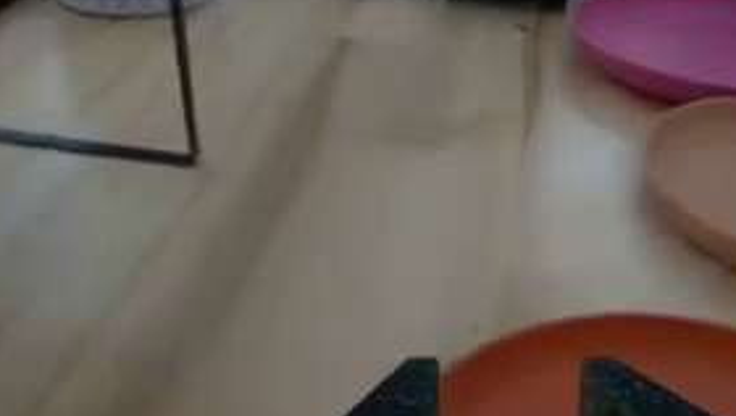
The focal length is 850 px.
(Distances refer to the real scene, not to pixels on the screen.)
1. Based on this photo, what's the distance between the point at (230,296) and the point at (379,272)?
around 0.067m
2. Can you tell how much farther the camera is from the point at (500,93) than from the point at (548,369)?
around 0.243m
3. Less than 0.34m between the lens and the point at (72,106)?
no
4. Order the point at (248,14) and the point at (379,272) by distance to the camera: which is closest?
the point at (379,272)
